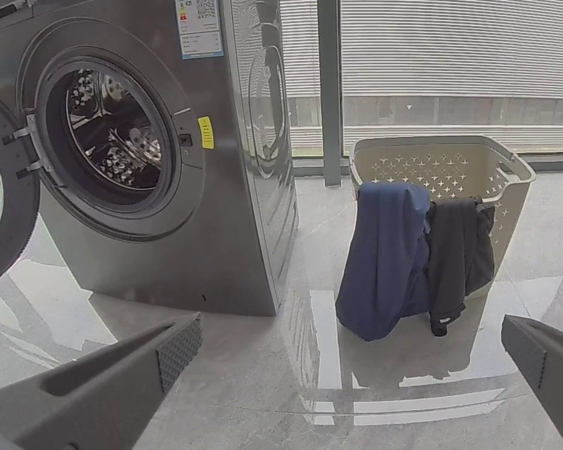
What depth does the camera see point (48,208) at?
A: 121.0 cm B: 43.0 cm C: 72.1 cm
C: 72.1 cm
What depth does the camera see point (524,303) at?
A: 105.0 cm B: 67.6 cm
B: 67.6 cm
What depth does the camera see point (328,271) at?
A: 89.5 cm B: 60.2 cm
A: 89.5 cm
